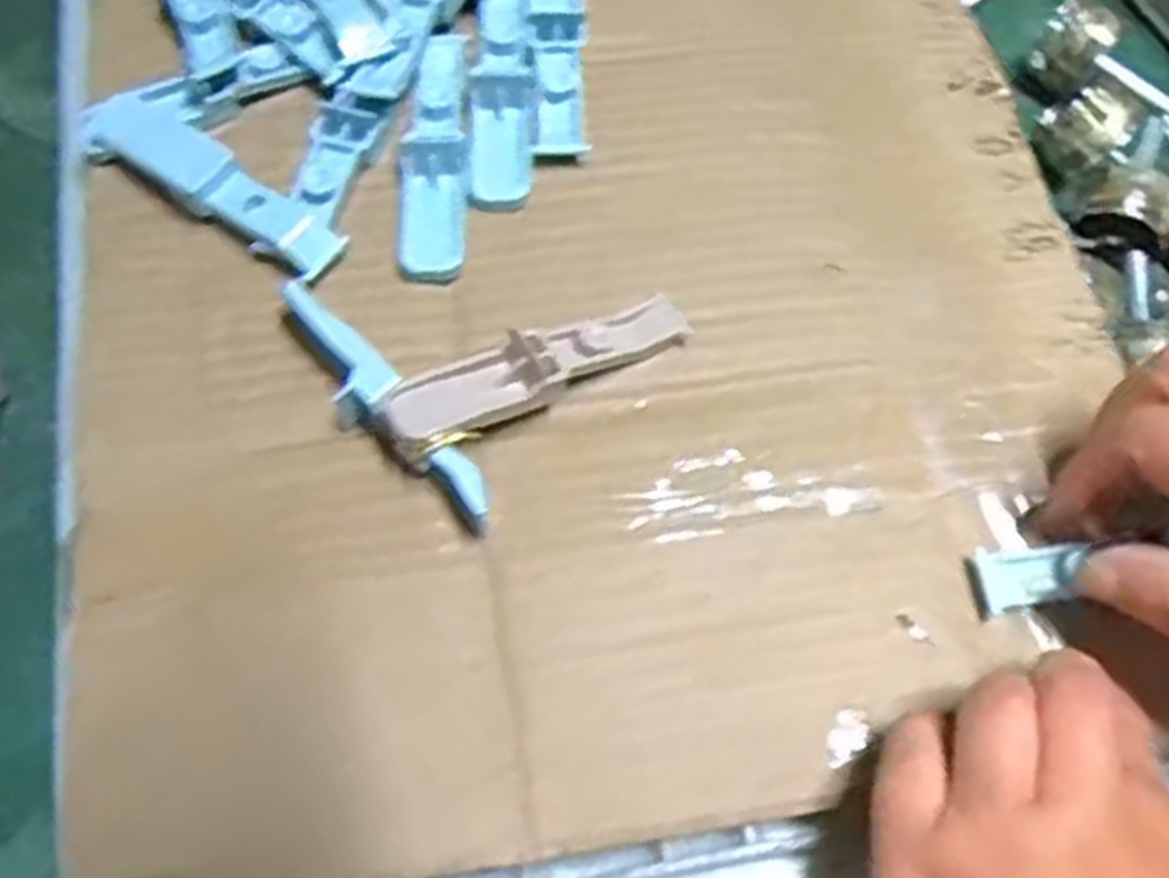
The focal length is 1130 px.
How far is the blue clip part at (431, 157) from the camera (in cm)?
38.4
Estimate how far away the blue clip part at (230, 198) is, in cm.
37.3
